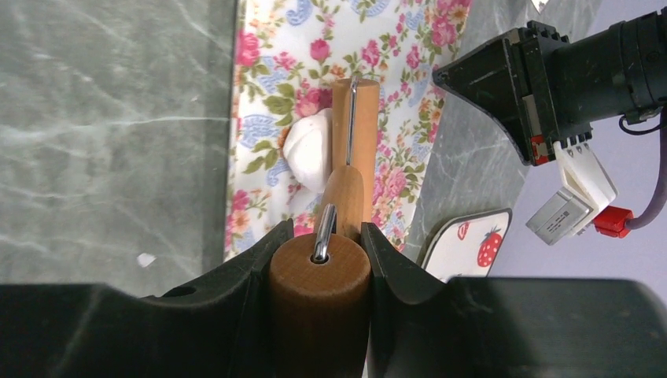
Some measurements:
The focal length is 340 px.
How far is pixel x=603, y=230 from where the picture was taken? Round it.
~10 inches

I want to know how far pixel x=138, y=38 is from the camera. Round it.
~6 inches

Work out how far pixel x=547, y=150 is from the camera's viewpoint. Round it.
~9 inches

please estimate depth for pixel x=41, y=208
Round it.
~6 inches

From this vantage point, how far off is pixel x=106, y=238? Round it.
~7 inches

